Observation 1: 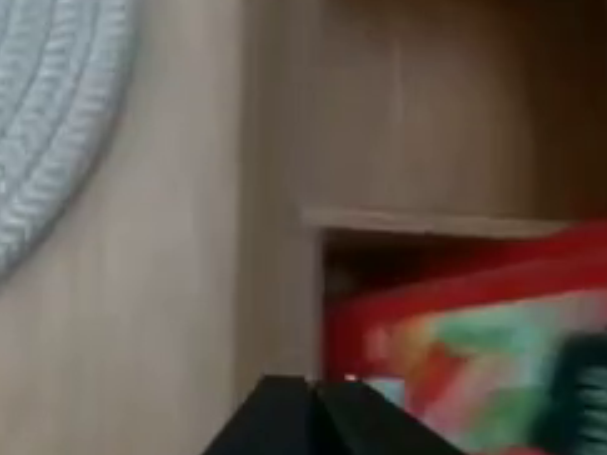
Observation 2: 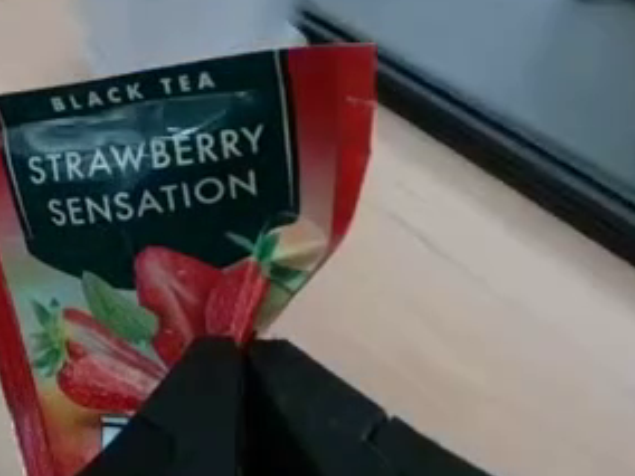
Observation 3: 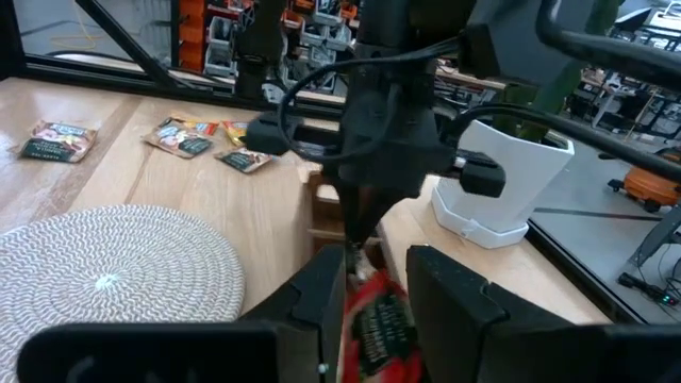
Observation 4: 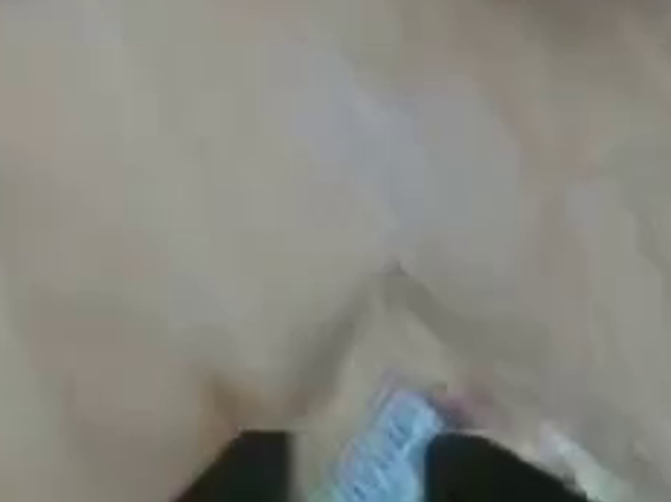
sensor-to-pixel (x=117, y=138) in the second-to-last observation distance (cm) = 44.2
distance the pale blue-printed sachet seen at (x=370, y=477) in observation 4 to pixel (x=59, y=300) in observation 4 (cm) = 6.0
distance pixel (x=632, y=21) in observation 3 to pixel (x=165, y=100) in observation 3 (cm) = 652.3
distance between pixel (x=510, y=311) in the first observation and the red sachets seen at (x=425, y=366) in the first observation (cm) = 1.7
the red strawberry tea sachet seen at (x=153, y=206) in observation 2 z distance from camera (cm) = 11.1
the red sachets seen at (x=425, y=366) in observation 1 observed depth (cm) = 13.6
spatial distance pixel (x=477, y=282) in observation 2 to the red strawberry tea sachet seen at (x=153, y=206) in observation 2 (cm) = 24.8
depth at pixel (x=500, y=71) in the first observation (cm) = 20.9
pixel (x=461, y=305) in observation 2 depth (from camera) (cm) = 32.9
